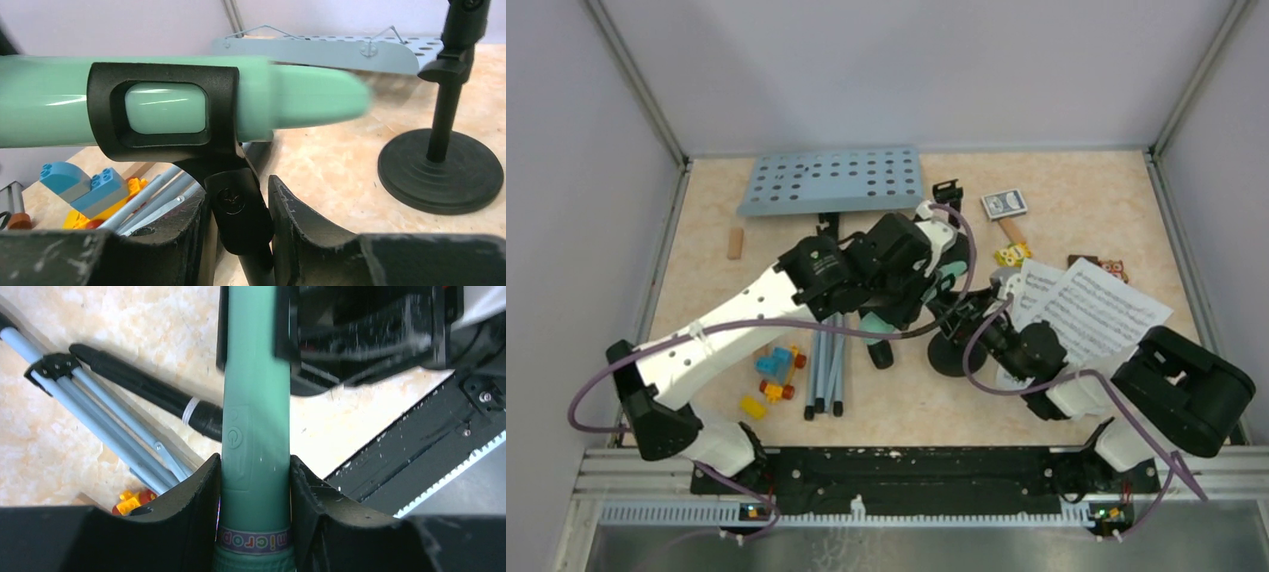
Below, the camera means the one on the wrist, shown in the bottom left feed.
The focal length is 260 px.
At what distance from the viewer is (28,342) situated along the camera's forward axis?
324 mm

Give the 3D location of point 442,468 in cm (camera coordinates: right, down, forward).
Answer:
(28.3, 5.9, 38.7)

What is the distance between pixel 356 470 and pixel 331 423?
0.083 meters

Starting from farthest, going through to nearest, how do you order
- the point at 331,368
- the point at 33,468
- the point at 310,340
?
the point at 33,468 > the point at 331,368 > the point at 310,340

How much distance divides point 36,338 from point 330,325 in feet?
1.264

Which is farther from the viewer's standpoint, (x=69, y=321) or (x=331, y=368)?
(x=69, y=321)

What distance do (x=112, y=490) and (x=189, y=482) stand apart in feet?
1.173

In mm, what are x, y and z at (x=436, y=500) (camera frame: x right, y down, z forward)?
(284, 110, 401)

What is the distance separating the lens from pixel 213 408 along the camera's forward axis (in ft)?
1.105

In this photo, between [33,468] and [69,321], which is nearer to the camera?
[69,321]

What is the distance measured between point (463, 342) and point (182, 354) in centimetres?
29.9

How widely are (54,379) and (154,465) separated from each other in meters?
0.158

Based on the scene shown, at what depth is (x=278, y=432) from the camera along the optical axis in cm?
11.9

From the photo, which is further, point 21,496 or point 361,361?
point 21,496

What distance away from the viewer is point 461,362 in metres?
0.166

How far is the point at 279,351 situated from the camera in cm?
12.0

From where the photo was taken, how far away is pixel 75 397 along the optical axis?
0.330 metres

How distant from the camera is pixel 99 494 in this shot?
1.310ft

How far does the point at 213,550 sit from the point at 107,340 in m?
0.341

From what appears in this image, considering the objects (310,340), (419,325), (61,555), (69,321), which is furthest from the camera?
(69,321)

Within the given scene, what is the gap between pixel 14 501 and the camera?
0.401 metres

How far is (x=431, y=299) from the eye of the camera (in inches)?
4.66

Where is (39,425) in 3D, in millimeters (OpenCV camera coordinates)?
(-302, -4, 373)
